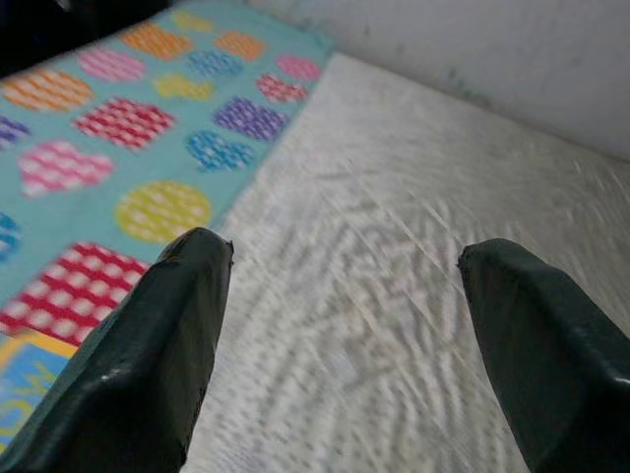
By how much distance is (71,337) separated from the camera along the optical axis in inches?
16.20

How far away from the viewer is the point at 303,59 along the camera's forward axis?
107.3cm

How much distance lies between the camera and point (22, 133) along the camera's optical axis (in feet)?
1.975

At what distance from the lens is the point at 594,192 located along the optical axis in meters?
1.016

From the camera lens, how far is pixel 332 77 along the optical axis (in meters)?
1.063

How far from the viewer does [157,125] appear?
706mm

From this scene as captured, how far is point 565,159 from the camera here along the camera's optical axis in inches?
44.13

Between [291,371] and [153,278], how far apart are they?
0.409 m

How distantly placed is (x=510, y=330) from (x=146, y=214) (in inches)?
21.70

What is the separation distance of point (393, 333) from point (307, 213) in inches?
9.30

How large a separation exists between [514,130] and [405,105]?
1.176 ft

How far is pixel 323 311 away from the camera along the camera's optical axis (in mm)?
525

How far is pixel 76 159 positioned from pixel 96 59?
0.321 metres

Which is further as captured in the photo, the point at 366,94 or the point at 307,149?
the point at 366,94

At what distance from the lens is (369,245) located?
0.641 m

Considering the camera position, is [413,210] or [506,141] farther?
[506,141]

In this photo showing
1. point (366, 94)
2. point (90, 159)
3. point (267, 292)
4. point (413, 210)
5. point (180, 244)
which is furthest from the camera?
point (366, 94)

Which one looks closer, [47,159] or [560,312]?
[560,312]

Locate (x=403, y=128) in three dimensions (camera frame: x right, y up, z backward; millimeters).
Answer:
(213, 256, -969)

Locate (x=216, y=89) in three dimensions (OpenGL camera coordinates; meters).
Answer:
(-0.209, 0.308, -0.847)

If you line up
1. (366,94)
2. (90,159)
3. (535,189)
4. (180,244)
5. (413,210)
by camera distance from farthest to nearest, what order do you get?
(366,94)
(535,189)
(413,210)
(90,159)
(180,244)

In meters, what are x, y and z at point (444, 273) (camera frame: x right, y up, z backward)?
(0.207, -0.062, -0.641)

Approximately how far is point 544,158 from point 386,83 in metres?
0.479
